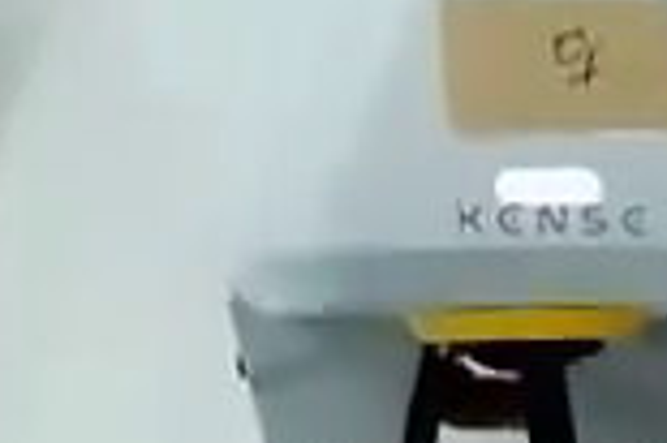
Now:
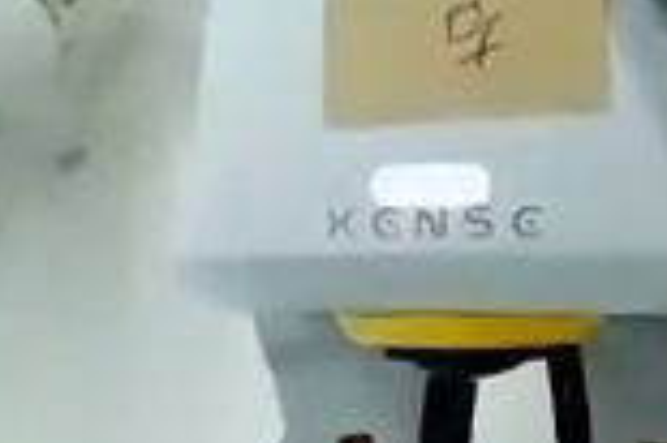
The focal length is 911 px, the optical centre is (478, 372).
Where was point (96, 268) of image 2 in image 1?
out of view
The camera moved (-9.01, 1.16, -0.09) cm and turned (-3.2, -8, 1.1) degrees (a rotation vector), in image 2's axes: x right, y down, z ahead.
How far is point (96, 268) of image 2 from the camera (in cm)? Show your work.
In image 1: out of view, so can't triangulate
Depth by eye ≈ 38.7 cm
